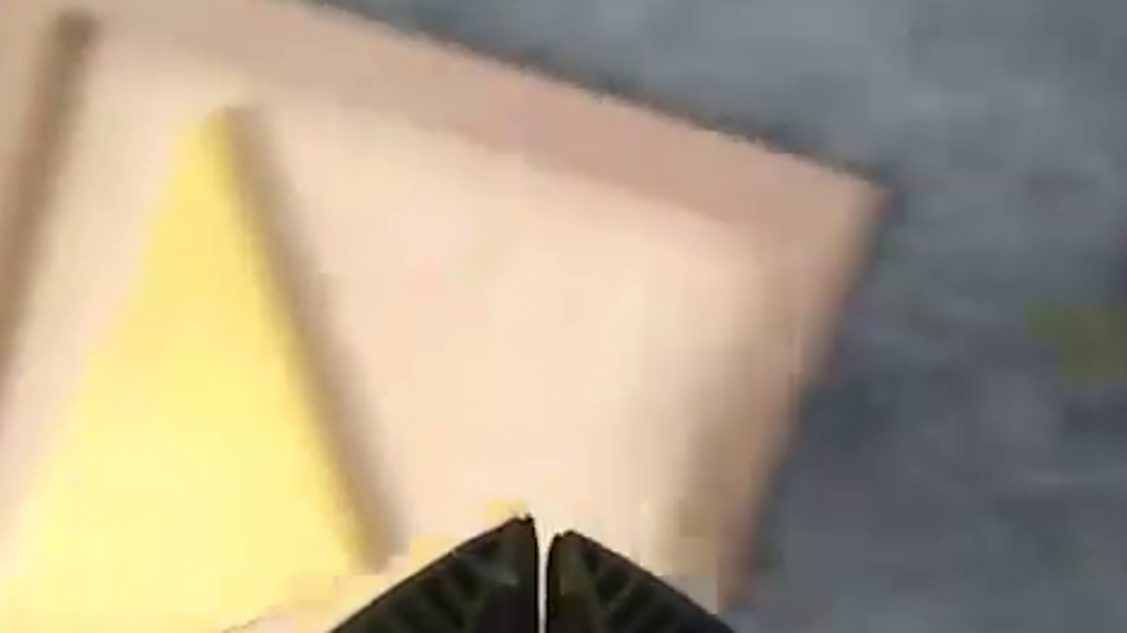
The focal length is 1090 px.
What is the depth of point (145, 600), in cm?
16.5
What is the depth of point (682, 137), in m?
0.151
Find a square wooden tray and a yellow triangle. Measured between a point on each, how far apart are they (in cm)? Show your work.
Square wooden tray: at (567, 293), depth: about 16.0 cm
Yellow triangle: at (188, 509), depth: about 16.2 cm
Gap in the image plane: about 6.5 cm
Depth gap = 16.2 - 16.0 = 0.2 cm
Straight-line distance = sqrt(gap in the image plane^2 + depth gap^2) = sqrt(6.5^2 + 0.2^2) = 6.5 cm
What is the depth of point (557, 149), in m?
0.151
